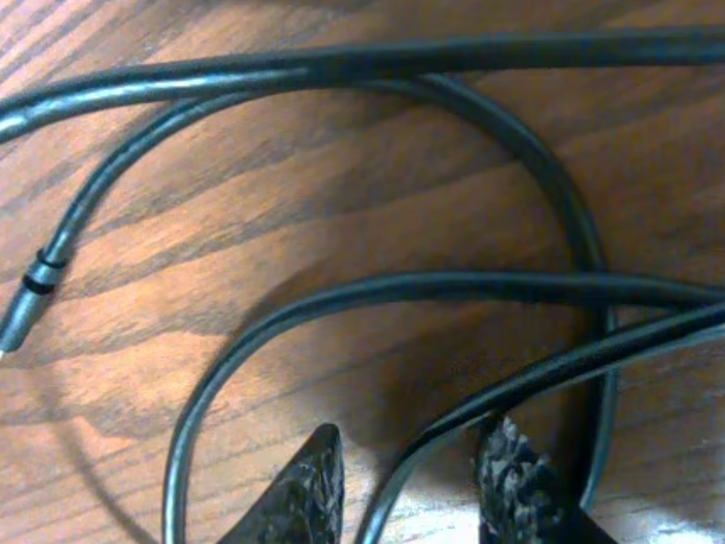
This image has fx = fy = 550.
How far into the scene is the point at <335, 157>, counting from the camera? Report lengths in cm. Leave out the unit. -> 10
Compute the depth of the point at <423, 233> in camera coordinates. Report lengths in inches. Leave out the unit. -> 4
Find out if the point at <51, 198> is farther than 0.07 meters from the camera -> yes
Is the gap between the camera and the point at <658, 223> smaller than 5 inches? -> yes
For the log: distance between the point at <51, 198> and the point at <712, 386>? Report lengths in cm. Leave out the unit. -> 14
